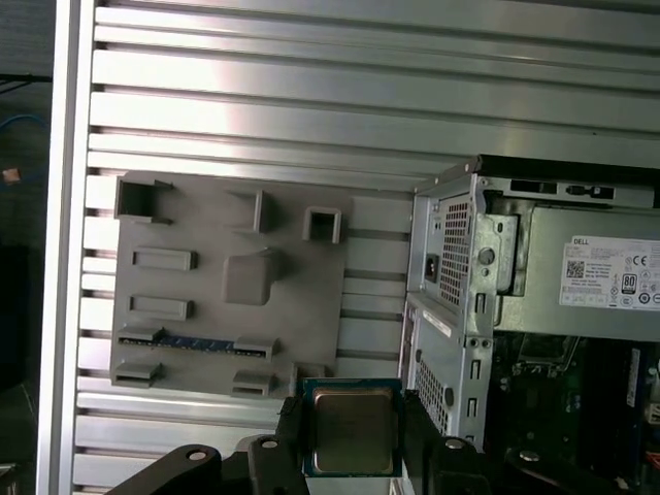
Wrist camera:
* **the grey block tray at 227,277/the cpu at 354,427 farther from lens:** the grey block tray
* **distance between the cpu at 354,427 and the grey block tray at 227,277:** 13.6 centimeters
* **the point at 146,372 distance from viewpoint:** 37.5 centimeters
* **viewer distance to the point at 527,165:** 22.8 centimeters
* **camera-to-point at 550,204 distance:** 24.1 centimeters
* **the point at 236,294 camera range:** 25.4 centimeters
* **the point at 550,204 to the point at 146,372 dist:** 35.8 centimeters
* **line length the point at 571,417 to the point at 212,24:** 51.6 centimeters
